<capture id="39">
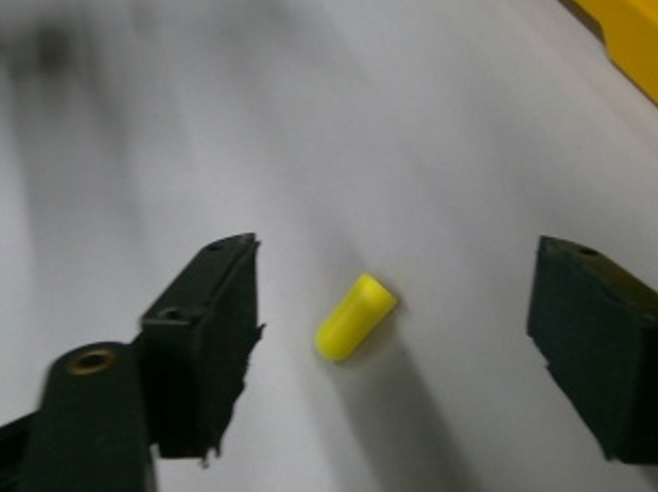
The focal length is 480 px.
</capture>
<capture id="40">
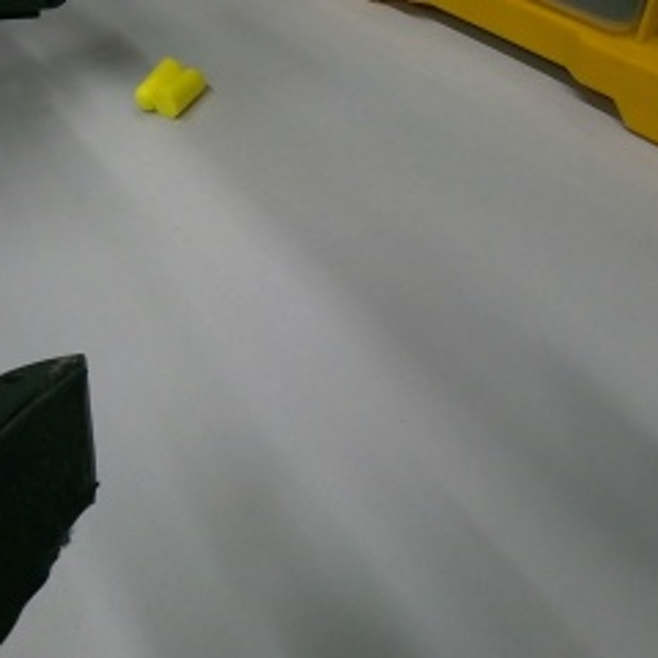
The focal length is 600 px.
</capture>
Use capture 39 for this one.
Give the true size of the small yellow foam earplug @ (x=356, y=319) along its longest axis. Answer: I'd say 1.0 inches.
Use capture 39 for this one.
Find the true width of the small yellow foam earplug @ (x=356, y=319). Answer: Looks like 0.5 inches.
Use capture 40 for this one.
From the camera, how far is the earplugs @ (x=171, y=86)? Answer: Depth: 9.6 inches.
